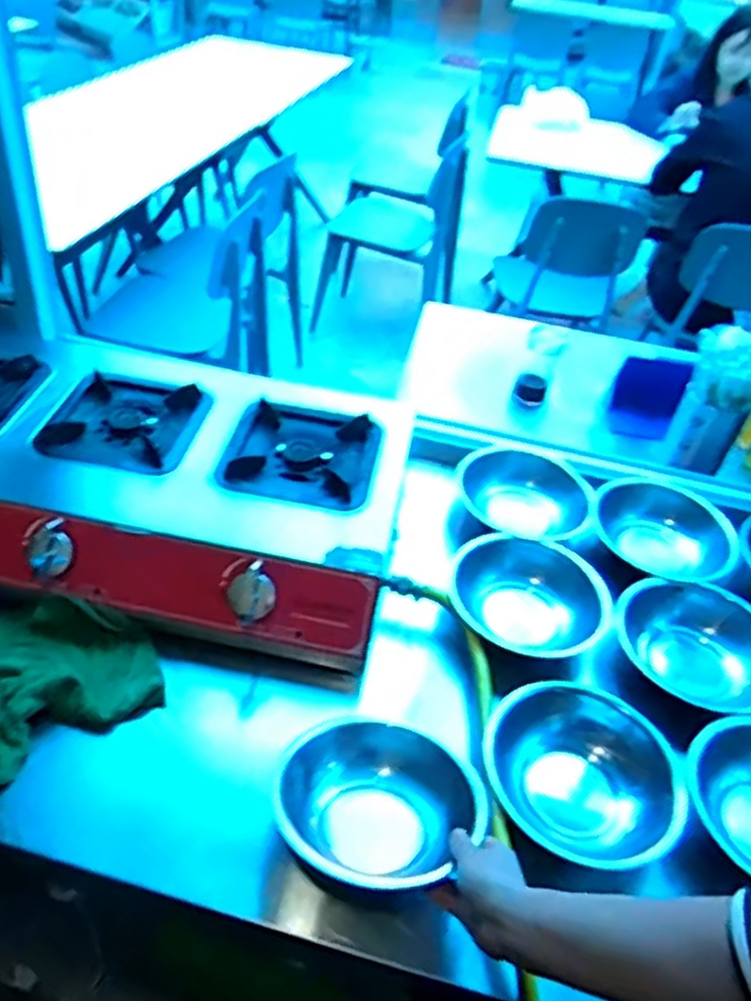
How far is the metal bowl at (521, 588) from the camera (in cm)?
90.0
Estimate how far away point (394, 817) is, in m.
0.631
